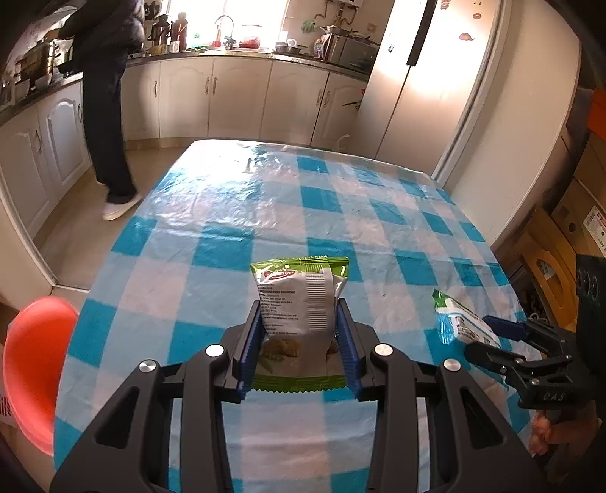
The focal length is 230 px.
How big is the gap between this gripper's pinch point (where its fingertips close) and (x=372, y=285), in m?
0.121

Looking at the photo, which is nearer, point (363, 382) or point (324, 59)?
point (363, 382)

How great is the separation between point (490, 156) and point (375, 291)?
43.5 centimetres

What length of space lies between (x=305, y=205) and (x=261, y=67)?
1.503m

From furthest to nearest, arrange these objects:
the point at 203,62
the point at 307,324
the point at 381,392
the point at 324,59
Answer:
1. the point at 324,59
2. the point at 203,62
3. the point at 307,324
4. the point at 381,392

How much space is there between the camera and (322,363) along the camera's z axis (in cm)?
10.8

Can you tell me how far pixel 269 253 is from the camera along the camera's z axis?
228 millimetres

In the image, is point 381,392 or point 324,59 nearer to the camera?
point 381,392

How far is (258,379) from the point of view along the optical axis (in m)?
0.104

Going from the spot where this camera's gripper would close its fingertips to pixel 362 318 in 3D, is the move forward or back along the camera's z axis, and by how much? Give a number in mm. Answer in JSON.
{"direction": "forward", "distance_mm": 65}

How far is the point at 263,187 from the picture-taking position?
0.311 meters

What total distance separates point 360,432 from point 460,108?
0.819 meters

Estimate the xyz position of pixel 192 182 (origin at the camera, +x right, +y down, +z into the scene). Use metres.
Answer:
(-0.150, -0.091, 0.288)

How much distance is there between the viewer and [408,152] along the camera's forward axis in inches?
31.65

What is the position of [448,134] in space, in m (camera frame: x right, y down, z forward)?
(0.479, -0.365, 0.574)

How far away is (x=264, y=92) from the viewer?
4.445 ft

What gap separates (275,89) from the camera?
1351mm

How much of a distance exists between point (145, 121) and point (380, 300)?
1.947 metres

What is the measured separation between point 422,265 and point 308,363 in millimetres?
225

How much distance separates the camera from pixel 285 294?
0.374 ft

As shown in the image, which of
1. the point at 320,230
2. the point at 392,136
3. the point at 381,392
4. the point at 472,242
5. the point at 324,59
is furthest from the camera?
the point at 324,59

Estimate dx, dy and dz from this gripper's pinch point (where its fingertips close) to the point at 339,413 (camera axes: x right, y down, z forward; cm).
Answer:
(2.8, 8.2, 0.2)

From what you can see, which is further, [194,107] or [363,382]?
[194,107]

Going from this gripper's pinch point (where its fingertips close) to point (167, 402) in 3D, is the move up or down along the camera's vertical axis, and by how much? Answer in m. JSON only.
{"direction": "down", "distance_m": 0.020}

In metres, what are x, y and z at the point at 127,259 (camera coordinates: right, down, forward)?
(-0.166, 0.012, 0.178)

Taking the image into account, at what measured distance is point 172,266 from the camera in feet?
0.620

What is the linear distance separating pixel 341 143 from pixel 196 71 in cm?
114.5
